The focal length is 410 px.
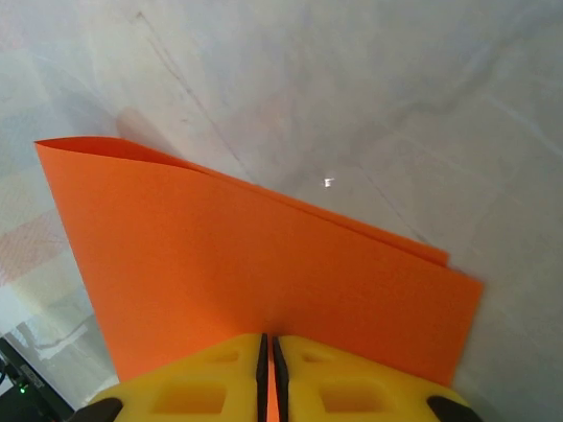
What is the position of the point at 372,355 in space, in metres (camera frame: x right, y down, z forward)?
(0.016, 0.026, 0.075)

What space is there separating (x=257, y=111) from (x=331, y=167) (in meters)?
0.015

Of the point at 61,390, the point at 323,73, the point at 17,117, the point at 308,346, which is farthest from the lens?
the point at 61,390

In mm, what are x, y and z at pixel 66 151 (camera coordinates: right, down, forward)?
(-52, -14, 96)

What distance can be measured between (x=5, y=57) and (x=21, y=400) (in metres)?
0.439

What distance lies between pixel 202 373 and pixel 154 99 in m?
0.051

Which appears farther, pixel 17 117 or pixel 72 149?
pixel 17 117

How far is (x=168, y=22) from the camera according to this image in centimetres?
6.6

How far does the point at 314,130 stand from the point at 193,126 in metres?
0.027

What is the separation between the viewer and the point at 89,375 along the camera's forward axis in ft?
0.834

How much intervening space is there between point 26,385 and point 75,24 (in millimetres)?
478

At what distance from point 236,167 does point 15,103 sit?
0.298 feet

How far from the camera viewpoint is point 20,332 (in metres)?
0.362

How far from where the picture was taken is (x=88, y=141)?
0.095m

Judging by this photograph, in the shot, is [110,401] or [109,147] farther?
[109,147]

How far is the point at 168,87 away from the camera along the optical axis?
0.074 metres

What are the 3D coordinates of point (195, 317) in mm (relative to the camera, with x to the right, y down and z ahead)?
(-21, 26, 102)

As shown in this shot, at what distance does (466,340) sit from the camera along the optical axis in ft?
0.201

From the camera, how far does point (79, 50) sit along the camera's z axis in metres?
0.085

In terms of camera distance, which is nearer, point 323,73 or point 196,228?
point 323,73

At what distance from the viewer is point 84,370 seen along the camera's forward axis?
0.256 meters

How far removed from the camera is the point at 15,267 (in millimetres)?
239

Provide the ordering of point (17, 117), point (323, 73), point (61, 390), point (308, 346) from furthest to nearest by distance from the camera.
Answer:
point (61, 390), point (17, 117), point (308, 346), point (323, 73)
